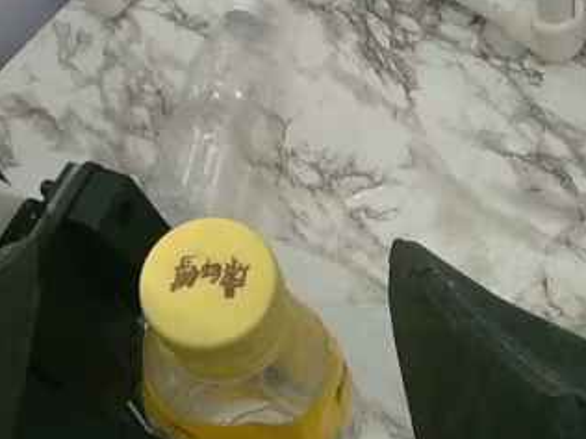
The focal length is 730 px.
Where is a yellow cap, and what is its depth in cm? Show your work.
Location: (210, 284)
Opposite edges: (188, 222), (240, 377)
Size in the image = sqrt((240 - 188)**2 + (377 - 222)**2) = 163 px
Actual size ~ 3.5 cm
Distance from the camera = focal length * actual size / size in the image = 730 * 3.5 / 163 = 15.7 cm
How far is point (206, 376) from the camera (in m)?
0.16
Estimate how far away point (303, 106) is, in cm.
58.7
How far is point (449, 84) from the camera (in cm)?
54.3
